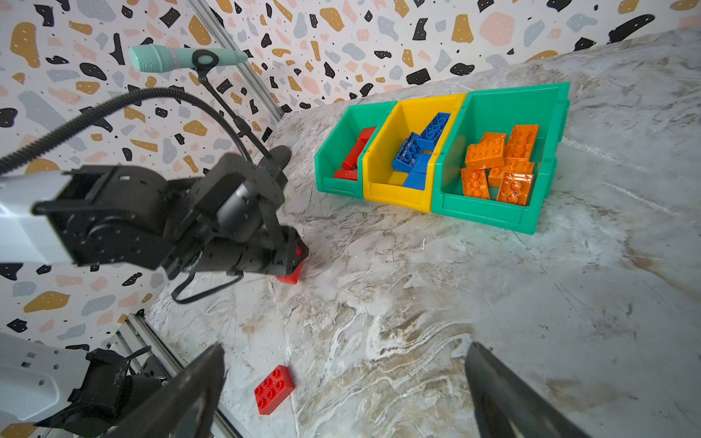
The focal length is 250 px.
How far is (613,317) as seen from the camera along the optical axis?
232 millimetres

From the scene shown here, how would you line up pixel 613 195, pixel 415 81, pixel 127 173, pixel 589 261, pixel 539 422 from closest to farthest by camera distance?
1. pixel 539 422
2. pixel 127 173
3. pixel 589 261
4. pixel 613 195
5. pixel 415 81

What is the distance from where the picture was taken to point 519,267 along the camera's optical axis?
289 millimetres

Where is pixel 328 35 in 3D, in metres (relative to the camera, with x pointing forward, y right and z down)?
(0.621, -0.042, -0.432)

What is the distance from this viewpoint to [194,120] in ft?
2.37

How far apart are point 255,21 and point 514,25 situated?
2.058ft

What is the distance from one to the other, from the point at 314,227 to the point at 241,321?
0.21 meters

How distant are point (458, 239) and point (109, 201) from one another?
377mm

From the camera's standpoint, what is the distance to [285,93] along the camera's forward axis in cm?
84.2

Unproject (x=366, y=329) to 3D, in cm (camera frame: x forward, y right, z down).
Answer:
(33.4, 2.8, 14.2)

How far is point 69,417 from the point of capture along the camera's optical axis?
1.042 ft

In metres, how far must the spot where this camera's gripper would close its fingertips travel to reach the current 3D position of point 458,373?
0.23

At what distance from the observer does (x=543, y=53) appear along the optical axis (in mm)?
466

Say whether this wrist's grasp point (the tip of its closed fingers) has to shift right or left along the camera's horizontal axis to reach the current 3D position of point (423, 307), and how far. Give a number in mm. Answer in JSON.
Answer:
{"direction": "right", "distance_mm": 100}

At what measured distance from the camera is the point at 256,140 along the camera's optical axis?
2.145 feet

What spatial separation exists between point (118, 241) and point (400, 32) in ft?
2.02

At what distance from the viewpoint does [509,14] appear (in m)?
0.45

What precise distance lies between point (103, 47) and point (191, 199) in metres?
0.62

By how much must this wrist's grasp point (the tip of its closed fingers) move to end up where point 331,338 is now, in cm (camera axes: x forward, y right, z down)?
(25.4, -2.0, 11.0)

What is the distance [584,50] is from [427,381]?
558mm

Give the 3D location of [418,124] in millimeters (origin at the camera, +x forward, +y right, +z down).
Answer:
(456, 136, -162)

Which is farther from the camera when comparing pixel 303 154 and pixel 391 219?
pixel 303 154

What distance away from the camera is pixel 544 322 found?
0.25m

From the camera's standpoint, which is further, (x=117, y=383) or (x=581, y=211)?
(x=117, y=383)

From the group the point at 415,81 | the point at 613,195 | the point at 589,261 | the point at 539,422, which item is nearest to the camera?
the point at 539,422

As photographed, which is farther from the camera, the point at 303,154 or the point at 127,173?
the point at 303,154

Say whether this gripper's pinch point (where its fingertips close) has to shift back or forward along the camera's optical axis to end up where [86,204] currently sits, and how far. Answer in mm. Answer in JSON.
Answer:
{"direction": "forward", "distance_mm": 90}
